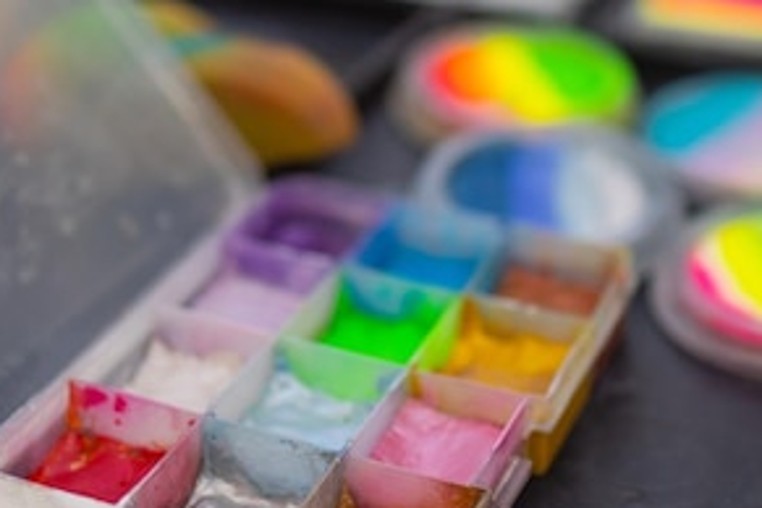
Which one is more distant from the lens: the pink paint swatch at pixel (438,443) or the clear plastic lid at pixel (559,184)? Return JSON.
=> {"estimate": "clear plastic lid"}
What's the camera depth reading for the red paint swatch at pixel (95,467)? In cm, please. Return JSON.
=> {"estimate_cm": 39.6}
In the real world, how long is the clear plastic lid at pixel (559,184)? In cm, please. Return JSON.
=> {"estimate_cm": 5.4}
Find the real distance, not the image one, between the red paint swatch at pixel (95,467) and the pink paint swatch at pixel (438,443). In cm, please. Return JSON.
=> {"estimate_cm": 5.9}
